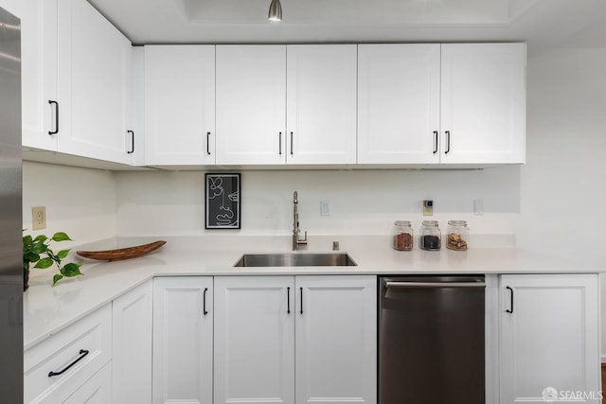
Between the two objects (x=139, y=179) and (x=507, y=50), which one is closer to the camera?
(x=507, y=50)

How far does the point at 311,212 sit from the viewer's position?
90.1 inches

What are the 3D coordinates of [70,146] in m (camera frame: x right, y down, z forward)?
(-0.99, -0.24, 1.34)

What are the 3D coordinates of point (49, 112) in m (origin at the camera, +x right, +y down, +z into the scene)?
(-0.99, -0.35, 1.22)

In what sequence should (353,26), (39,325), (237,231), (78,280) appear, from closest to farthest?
(39,325) → (78,280) → (353,26) → (237,231)

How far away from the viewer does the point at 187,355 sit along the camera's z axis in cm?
164

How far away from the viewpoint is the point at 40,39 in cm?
118

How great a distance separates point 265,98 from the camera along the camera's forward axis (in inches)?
74.7

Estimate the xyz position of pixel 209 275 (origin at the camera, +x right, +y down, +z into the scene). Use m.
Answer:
(-0.49, 0.39, 1.65)

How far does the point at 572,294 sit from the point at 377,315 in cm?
103

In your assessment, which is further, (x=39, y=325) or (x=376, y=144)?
(x=376, y=144)

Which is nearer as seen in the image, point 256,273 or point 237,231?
point 256,273

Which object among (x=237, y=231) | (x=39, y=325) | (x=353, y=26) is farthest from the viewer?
(x=237, y=231)

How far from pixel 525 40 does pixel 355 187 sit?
4.50 feet

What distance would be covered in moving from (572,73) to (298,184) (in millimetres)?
2153

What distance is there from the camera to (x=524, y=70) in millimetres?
1896

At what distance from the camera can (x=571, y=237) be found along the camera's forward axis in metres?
2.30

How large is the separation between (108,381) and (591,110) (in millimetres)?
3353

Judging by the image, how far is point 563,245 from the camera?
2.31m

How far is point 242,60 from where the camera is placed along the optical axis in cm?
190

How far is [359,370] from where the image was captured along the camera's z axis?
1650 millimetres

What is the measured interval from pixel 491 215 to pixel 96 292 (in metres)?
2.47

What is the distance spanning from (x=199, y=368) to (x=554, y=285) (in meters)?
1.91
